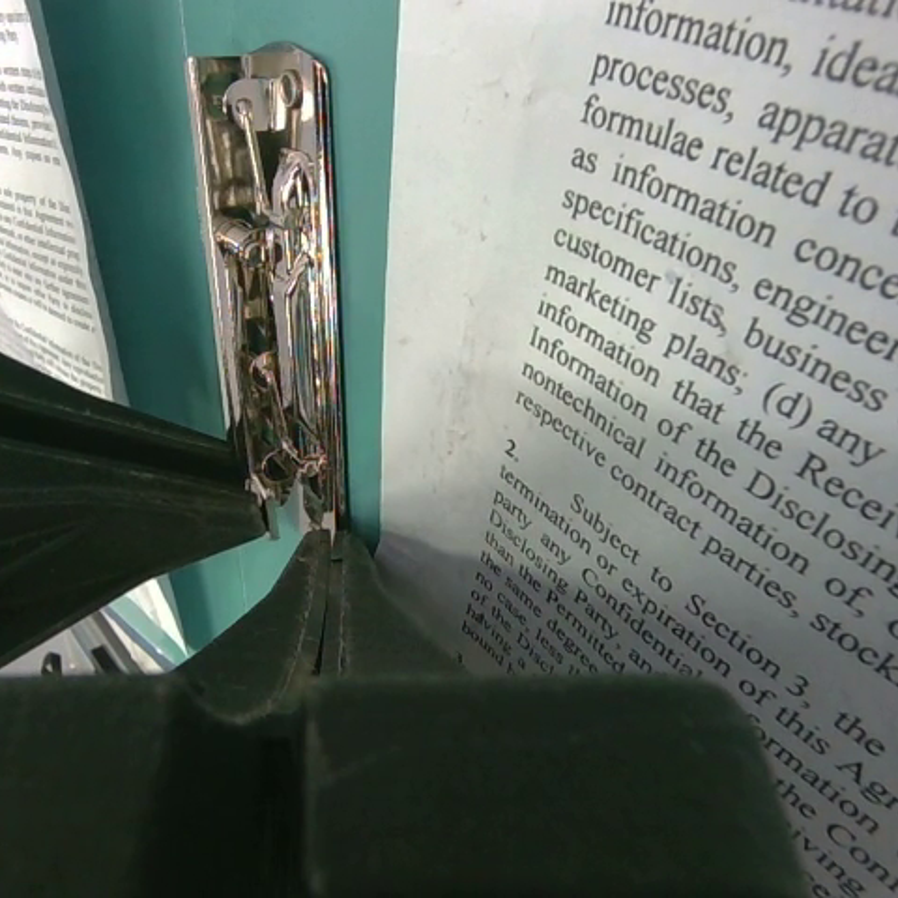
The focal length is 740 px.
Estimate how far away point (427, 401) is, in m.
0.112
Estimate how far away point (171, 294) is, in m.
0.185
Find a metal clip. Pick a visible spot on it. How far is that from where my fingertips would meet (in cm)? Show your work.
Where the fingertips would meet: pixel (338, 550), depth ≈ 14.9 cm
Metal clip: pixel (260, 103), depth ≈ 11.8 cm
Forward = object depth - fingertip depth = 11.8 - 14.9 = -3.1 cm
Right of the fingertips ≈ -1.1 cm
Down from the fingertips ≈ -7.6 cm
Total distance = √(forward² + right² + down²) = √((-3.1)² + (-1.1)² + (-7.6)²) = 8.3 cm
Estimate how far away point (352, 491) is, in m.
0.141
